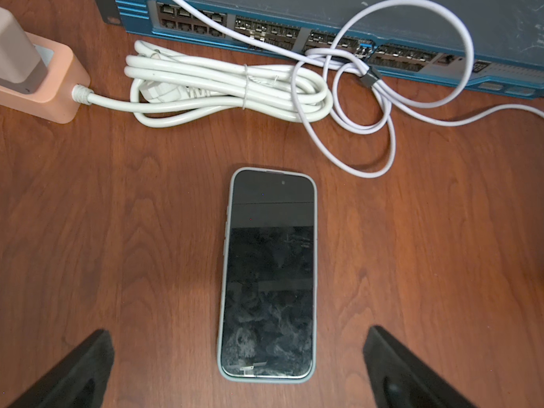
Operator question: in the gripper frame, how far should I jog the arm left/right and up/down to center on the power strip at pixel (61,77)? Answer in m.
It's 0.134m to the left and 0.067m up.
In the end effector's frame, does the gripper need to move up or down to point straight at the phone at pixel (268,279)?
Move down.
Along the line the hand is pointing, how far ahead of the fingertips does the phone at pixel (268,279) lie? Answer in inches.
The phone at pixel (268,279) is 3.6in ahead.
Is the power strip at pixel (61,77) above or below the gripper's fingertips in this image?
In the image, the power strip at pixel (61,77) is above the gripper's fingertips.
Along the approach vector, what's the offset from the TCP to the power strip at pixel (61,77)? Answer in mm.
149mm in the pointing direction.
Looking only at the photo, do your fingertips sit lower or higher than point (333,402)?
In the photo, the fingertips appear higher than point (333,402).
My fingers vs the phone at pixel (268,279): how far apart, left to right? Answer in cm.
Approximately 2.1cm to the right.
